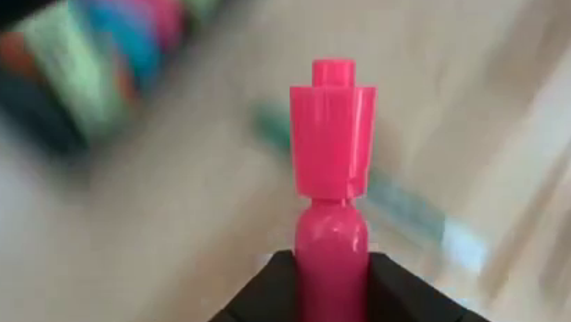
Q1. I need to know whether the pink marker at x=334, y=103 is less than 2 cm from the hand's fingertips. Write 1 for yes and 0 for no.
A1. 0

